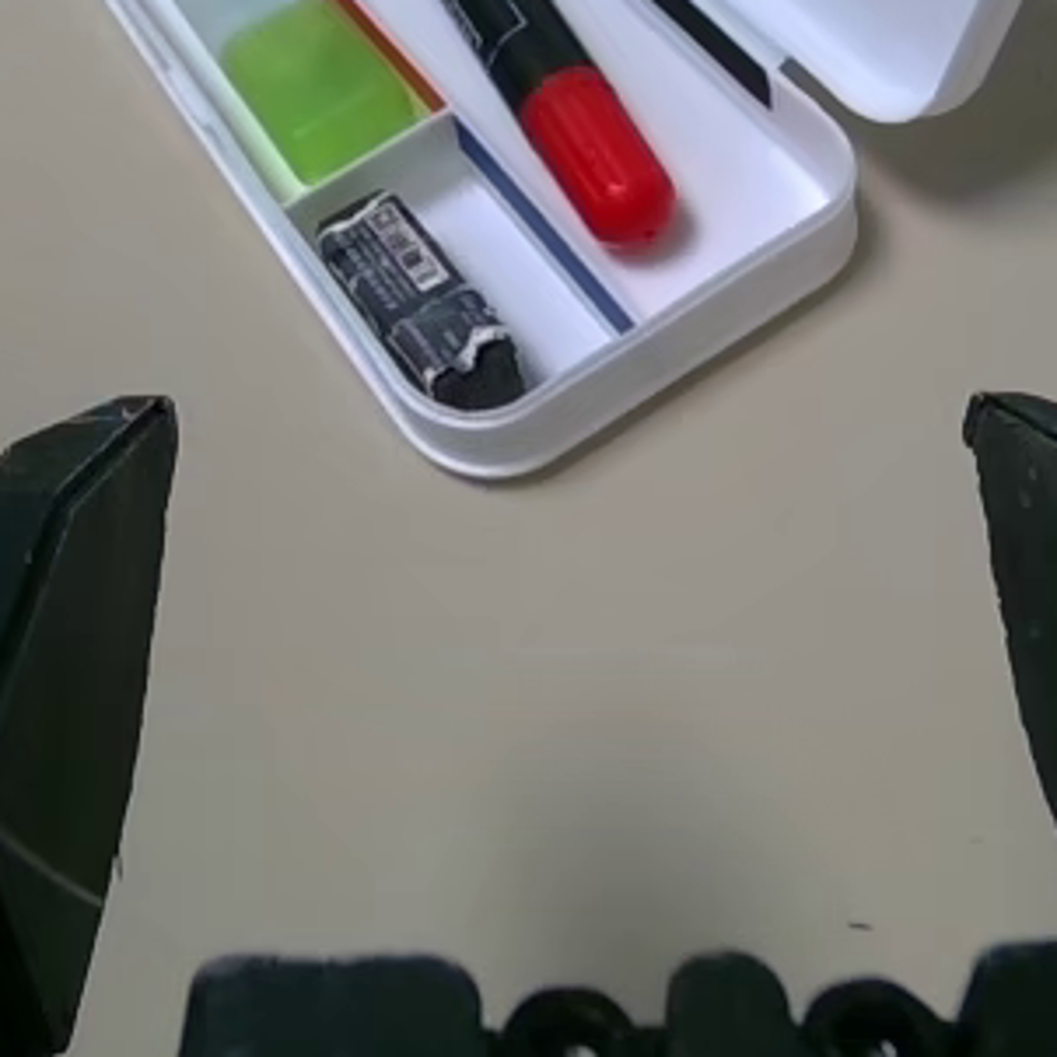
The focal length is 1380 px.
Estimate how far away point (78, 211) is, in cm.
26.8
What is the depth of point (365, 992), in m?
0.062
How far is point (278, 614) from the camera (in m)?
0.215
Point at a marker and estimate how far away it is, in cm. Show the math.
Position in the image: (498, 1)
Edge pixels: (478, 51), (551, 2)
Size in pixels = sqrt((551 - 478)^2 + (51 - 2)^2) = 88 px
Real size ≈ 1.6 cm
Depth = focal length * real size / size in pixels = 1380 * 1.6 / 88 = 25.1 cm
